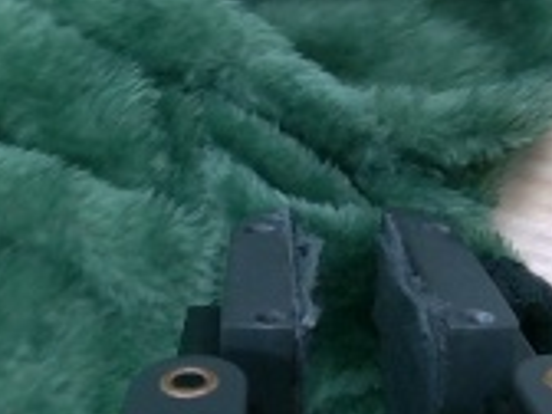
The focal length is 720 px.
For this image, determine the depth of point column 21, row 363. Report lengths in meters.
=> Estimated at 0.095m.
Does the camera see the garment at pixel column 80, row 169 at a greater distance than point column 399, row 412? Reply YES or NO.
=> YES
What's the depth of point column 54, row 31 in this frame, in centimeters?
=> I'd estimate 11.1cm.
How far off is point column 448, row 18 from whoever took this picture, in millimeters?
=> Looks like 118mm.
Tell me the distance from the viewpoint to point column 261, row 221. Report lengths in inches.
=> Maybe 3.8in.
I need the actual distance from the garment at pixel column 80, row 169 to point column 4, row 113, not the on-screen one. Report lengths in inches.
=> Somewhere around 0.6in.
